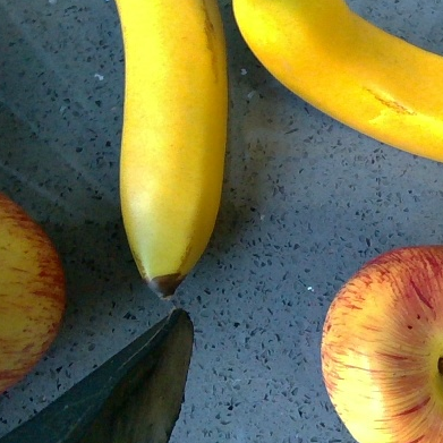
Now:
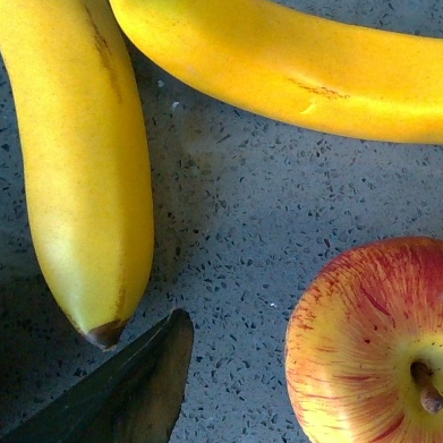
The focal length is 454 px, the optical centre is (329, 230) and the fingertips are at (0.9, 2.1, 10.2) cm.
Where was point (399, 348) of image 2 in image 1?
[434, 339]
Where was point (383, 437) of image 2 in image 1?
[409, 413]
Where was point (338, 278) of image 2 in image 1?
[389, 269]
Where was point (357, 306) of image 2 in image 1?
[405, 295]
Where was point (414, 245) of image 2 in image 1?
out of view
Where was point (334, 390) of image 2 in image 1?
[374, 364]
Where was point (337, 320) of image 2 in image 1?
[385, 304]
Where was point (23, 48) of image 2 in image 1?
[143, 20]
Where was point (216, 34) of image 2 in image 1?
[317, 39]
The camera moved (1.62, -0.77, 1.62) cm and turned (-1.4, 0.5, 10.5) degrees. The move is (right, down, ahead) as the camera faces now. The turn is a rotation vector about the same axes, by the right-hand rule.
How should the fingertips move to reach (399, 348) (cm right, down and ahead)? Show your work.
Match in image 1: (434, 339)
Lens distortion: small
Without the rotation = (434, 339) rotated by (1.4, -0.5, -10.5) degrees = (446, 307)
Parallax in x = 446 - 399 = 47 px
Pixels from centre = 446 - 329 = 117 px
Depth = (focal length · move right - pixels from centre · move ahead) / parallax = (454 · 1.62 - 117 · 1.62) / 47 = (735.48 - 189.54) / 47 = 545.94 / 47 = 11.6 cm
Right of the camera = (x - centre x) · depth / focal length = (399 - 329) · 11.6 / 454 = 1.8 cm
Down from the camera = (y - centre y) · depth / focal length = (348 - 230) · 11.6 / 454 = 3.0 cm
From the fingertips = (right, down, depth) - fingertips = (1.8, 3.0, 11.6) - (0.9, 2.1, 10.2) = (0.9, 0.9, 1.4) cm
Between the fingers? maybe
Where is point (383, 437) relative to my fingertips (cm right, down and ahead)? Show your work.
Match in image 1: (409, 413)
Lens distortion: small
Without the rotation = (409, 413) rotated by (1.4, -0.5, -10.5) degrees = (435, 383)
Parallax in y = 383 - 437 = -54 px
Pixels from centre = 383 - 230 = 153 px
Depth = (focal length · move down - pixels from centre · move ahead) / parallax = (454 · (-0.77) - 153 · 1.62) / (-54) = (-349.58 - 247.86) / (-54) = -597.44 / (-54) = 11.1 cm
Right of the camera = (x - centre x) · depth / focal length = (383 - 329) · 11.1 / 454 = 1.3 cm
Down from the camera = (y - centre y) · depth / focal length = (437 - 230) · 11.1 / 454 = 5.1 cm
From the fingertips = (right, down, depth) - fingertips = (1.3, 5.1, 11.1) - (0.9, 2.1, 10.2) = (0.4, 3.0, 0.9) cm
Between the fingers? no
